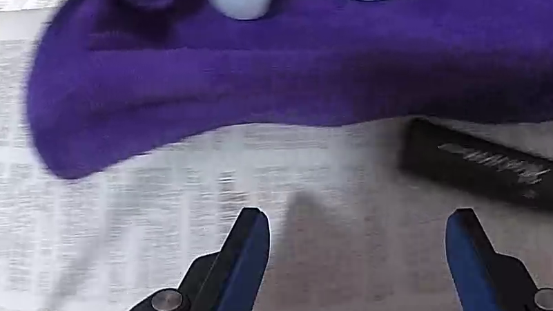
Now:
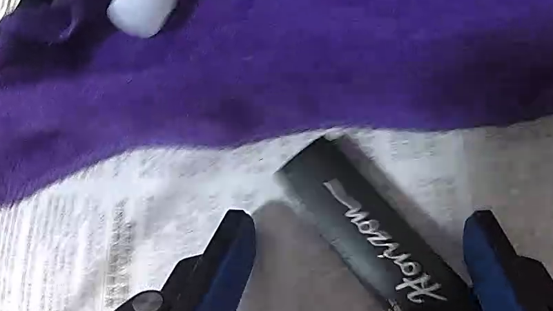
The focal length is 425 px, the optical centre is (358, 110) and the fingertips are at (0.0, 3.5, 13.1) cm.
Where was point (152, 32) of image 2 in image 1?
[254, 16]
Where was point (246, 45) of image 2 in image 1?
[350, 39]
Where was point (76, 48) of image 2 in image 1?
[160, 20]
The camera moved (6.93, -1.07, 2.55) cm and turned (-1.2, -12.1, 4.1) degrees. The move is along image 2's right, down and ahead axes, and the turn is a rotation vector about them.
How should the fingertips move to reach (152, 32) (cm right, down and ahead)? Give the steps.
In image 1: (254, 16)
Lens distortion: too large to triangulate
Depth by eye ≈ 15.0 cm
Right of the camera ≈ -8.0 cm
Down from the camera ≈ -3.0 cm
From the fingertips = (right, down, depth) − fingertips = (-8.0, -3.0, 15.0) − (0.0, 3.5, 13.1) = (-8.0, -6.5, 1.9) cm
Between the fingers? no
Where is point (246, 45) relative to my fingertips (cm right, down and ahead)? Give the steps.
In image 1: (350, 39)
Lens distortion: small
With the camera's turn undone = (350, 39) rotated by (1.2, 12.1, -4.1) degrees = (435, 26)
Parallax in x = 435 − 246 = 189 px
Pixels from centre = 435 − 358 = 77 px
Depth = (focal length × move right − pixels from centre × move ahead) ÷ parallax = (425 × 6.93 − 77 × 2.55) ÷ 189 = (2945.25 − 196.35) ÷ 189 = 2748.9 ÷ 189 = 14.5 cm
Right of the camera ≈ -4.0 cm
Down from the camera ≈ -2.3 cm
From the fingertips = (right, down, depth) − fingertips = (-4.0, -2.3, 14.5) − (0.0, 3.5, 13.1) = (-4.0, -5.8, 1.4) cm
Between the fingers? no
